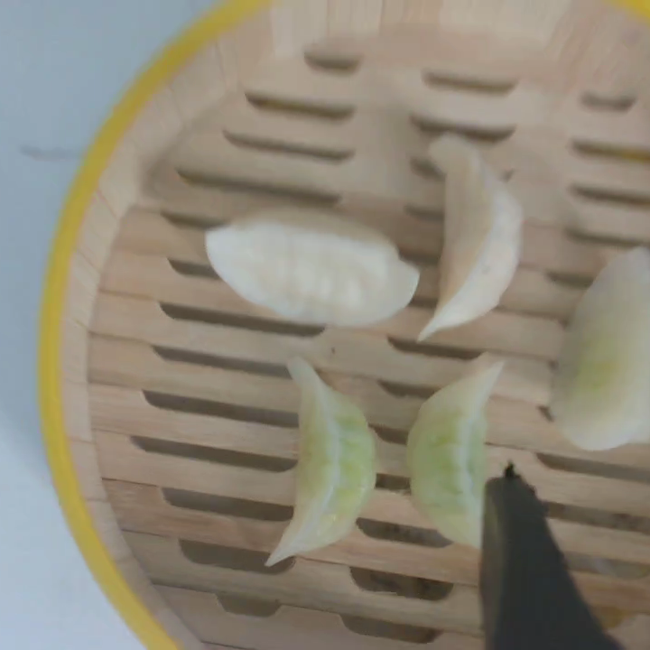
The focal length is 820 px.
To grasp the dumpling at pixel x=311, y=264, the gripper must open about 34 mm.
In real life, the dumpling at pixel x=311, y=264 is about 62 mm long.
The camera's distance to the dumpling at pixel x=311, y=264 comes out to 236 mm.
